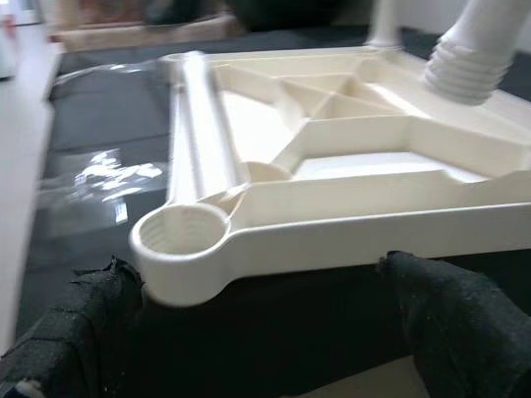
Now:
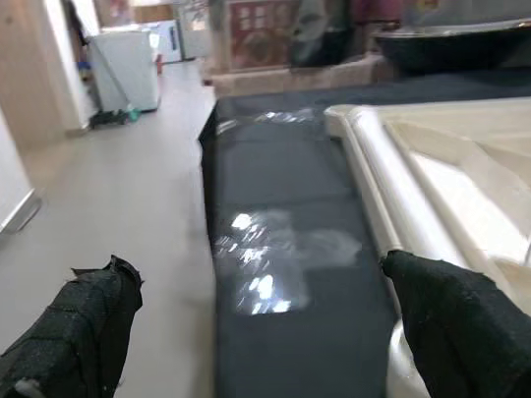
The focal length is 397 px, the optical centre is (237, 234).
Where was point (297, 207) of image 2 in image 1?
[124, 145]
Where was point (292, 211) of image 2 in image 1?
[119, 148]
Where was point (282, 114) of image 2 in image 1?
[127, 66]
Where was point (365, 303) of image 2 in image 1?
hidden
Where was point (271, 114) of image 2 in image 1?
[116, 66]
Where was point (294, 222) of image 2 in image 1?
[119, 157]
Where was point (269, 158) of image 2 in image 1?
[106, 105]
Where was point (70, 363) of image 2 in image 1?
on the gripper
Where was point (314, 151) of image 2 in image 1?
[150, 97]
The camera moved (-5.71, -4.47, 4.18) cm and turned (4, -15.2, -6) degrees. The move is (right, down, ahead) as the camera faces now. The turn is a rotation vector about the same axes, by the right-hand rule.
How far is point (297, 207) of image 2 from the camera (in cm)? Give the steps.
Match in image 1: (124, 145)
Lens distortion: small
Corrected for the turn = (124, 145) rotated by (-4, 15.2, 6) degrees = (241, 171)
Shift in x = 241 − 297 = -56 px
Pixels from centre = 241 − 237 = 4 px
Depth = (focal length × move right − pixels from centre × move ahead) / shift = (397 × (-5.71) − 4 × 4.18) / (-56) = (-2266.87 − 16.72) / (-56) = -2283.59 / (-56) = 40.8 cm
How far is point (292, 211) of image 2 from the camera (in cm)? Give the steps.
Match in image 1: (119, 148)
Lens distortion: small
Corrected for the turn = (119, 148) rotated by (-4, 15.2, 6) degrees = (236, 174)
Shift in x = 236 − 292 = -56 px
Pixels from centre = 236 − 237 = -1 px
Depth = (focal length × move right − pixels from centre × move ahead) / shift = (397 × (-5.71) − (-1) × 4.18) / (-56) = (-2266.87 − (-4.18)) / (-56) = -2262.69 / (-56) = 40.4 cm
